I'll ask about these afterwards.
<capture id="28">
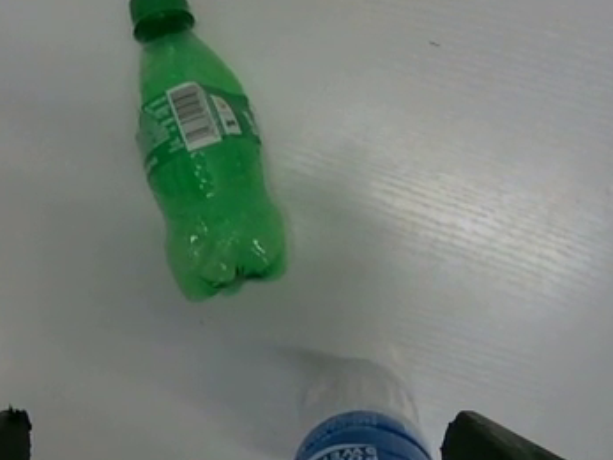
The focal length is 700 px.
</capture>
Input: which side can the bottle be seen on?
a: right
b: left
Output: b
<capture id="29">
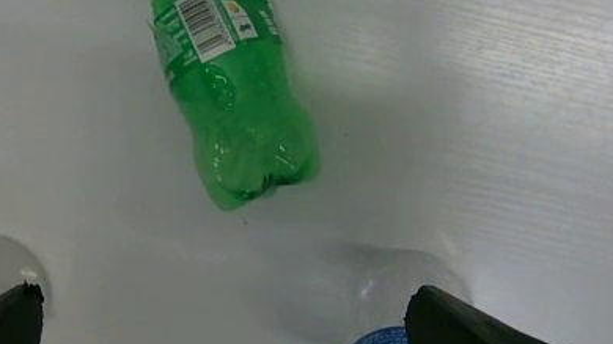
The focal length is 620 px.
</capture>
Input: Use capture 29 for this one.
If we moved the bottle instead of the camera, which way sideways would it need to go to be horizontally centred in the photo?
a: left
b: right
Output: b
